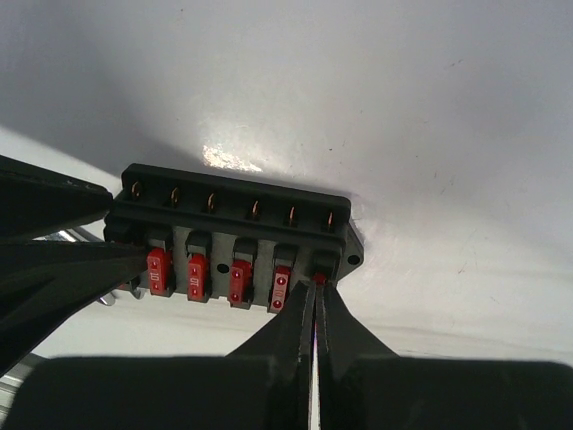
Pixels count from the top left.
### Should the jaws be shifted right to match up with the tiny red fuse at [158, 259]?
no

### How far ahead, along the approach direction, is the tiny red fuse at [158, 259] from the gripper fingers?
0.3 in forward.

